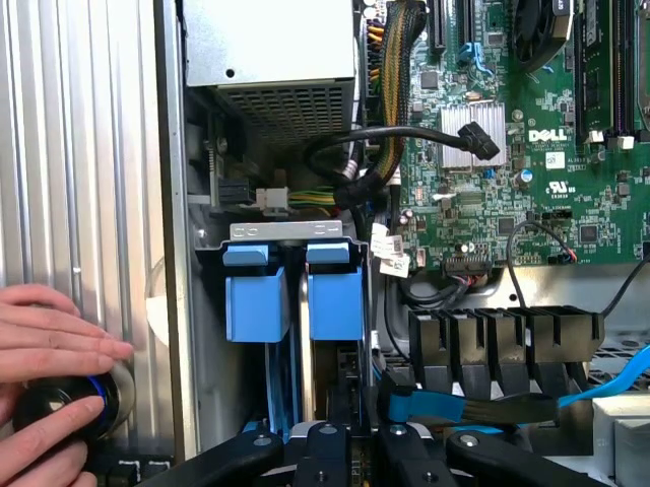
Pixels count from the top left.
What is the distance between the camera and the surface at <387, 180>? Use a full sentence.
The range from the camera to the surface at <387, 180> is 8.7 inches.

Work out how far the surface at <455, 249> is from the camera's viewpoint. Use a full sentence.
From the lens, the surface at <455, 249> is about 11.3 inches away.

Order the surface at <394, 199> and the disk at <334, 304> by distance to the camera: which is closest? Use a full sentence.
Checking the surface at <394, 199> against the disk at <334, 304>, the one with less depth is the disk at <334, 304>.

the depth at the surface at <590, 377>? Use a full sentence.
The surface at <590, 377> appears at a camera distance of 8.7 inches.

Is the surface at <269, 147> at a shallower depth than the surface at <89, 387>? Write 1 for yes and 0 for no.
1

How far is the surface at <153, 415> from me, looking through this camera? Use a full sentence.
In camera coordinates, the surface at <153, 415> has a depth of 12.8 inches.

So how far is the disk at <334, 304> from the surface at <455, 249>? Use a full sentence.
The actual distance between the disk at <334, 304> and the surface at <455, 249> is close to 6.3 inches.

